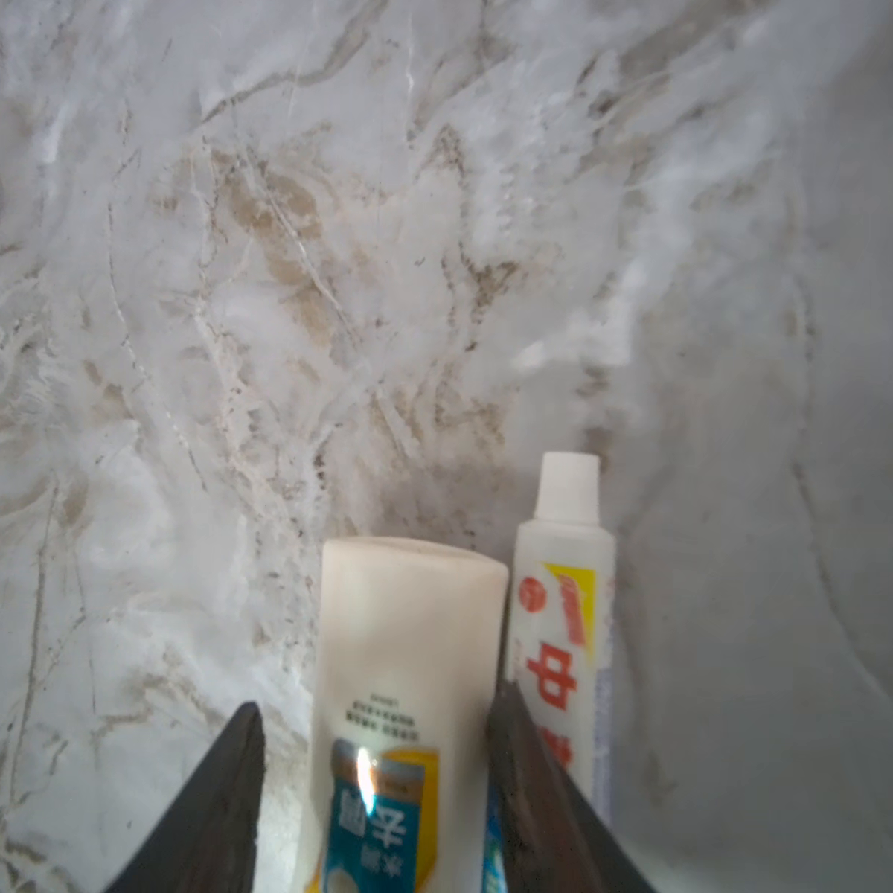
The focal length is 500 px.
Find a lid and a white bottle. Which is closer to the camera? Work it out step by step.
Lid: pixel (568, 504), depth ~ 10.6 cm
White bottle: pixel (370, 702), depth ~ 8.3 cm
Depths: 8.3 < 10.6
Closer to the camera: white bottle
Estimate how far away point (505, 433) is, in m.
0.117
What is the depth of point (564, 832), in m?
0.065
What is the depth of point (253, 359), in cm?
14.3
